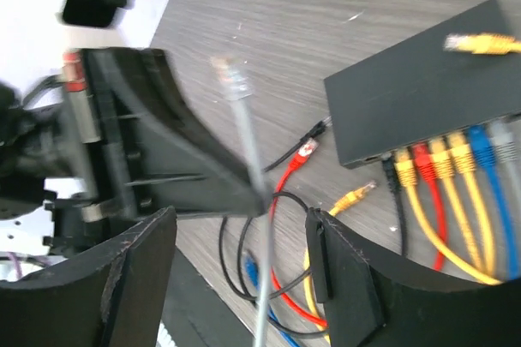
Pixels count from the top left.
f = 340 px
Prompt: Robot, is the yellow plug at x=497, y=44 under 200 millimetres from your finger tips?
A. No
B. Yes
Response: A

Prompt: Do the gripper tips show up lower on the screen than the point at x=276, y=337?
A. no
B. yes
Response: A

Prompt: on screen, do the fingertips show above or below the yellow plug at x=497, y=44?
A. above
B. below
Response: B

